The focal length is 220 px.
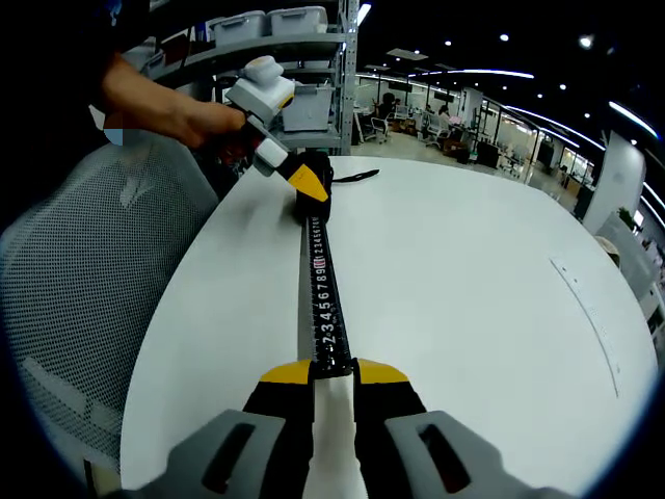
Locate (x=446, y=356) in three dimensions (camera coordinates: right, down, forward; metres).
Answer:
(0.091, 0.081, 0.152)

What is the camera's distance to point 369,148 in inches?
142.60

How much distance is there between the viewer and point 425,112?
4060mm

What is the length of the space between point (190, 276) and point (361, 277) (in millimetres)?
189

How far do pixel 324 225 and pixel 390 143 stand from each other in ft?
14.816

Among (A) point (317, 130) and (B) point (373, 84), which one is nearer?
(A) point (317, 130)

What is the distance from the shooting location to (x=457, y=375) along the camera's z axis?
0.453 ft

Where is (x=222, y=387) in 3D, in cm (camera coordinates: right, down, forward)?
(-8.4, 9.6, 12.6)

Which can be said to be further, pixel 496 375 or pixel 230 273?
pixel 230 273

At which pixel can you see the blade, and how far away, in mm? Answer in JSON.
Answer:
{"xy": [323, 295], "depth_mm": 160}

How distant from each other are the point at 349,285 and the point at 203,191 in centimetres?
30.3

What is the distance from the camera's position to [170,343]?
0.145 m

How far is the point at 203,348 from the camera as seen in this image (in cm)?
14.8

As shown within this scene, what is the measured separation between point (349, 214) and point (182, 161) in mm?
292

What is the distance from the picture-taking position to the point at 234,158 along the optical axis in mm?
258

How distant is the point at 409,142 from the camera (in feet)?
13.814

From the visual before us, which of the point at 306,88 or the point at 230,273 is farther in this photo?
the point at 306,88

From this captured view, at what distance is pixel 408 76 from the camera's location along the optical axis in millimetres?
4366
